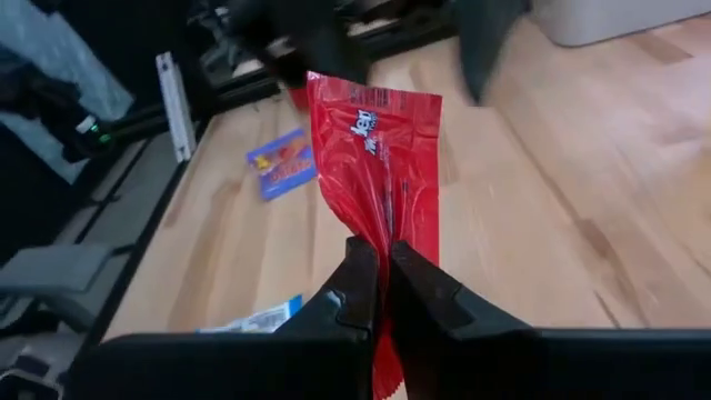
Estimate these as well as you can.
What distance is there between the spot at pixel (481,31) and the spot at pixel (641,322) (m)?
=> 0.171 metres.
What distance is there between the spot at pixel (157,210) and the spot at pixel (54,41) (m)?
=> 2.677 metres.
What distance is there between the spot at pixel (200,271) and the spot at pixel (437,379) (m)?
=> 0.294 metres.
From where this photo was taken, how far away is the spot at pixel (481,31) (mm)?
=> 119 millimetres.
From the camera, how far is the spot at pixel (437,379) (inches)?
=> 2.6 inches.
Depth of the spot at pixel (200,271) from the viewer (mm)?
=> 316 millimetres.
